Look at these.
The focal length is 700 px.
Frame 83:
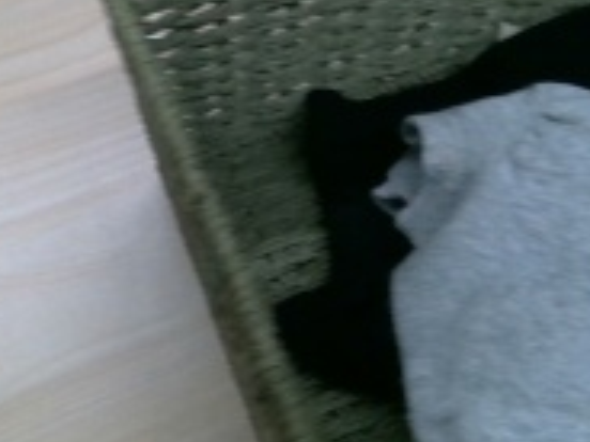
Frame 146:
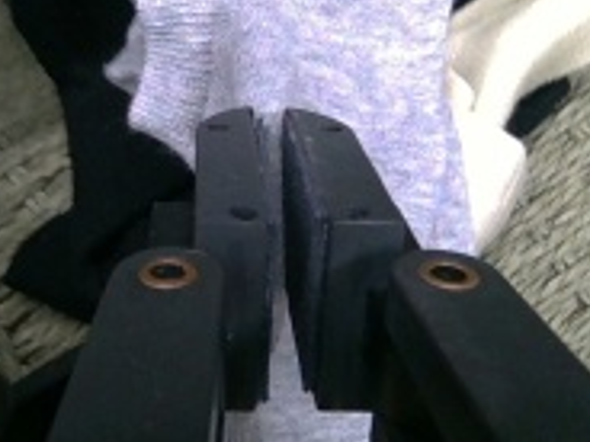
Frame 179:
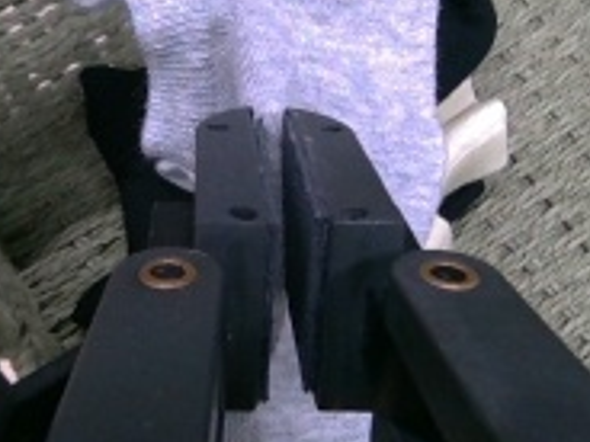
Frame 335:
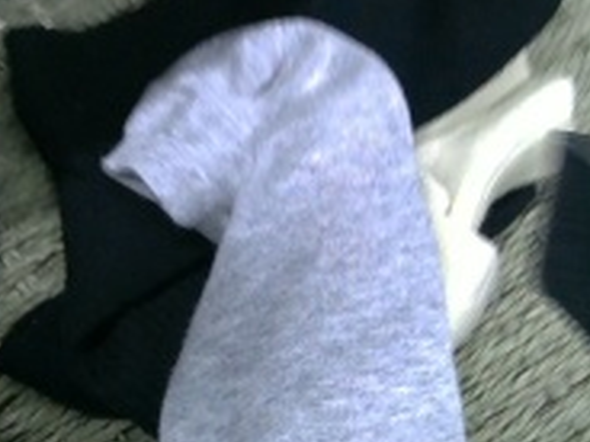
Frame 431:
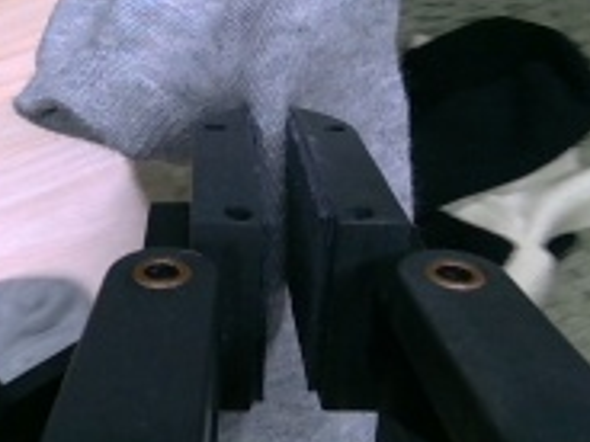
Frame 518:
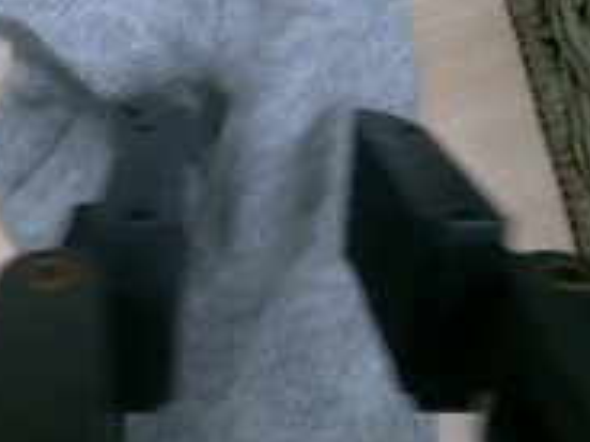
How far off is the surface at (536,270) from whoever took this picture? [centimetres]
7.7

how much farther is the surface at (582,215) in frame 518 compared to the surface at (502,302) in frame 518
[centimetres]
8.2

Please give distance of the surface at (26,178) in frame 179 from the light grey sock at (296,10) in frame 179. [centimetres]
15.9

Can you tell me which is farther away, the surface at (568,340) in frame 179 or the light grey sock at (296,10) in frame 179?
surface at (568,340) in frame 179

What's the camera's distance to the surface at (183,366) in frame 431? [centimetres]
6.3

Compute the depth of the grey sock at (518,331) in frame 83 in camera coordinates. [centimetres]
21.0

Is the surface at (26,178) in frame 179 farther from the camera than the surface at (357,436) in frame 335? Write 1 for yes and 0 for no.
1

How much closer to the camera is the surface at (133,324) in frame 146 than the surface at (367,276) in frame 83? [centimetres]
17.0

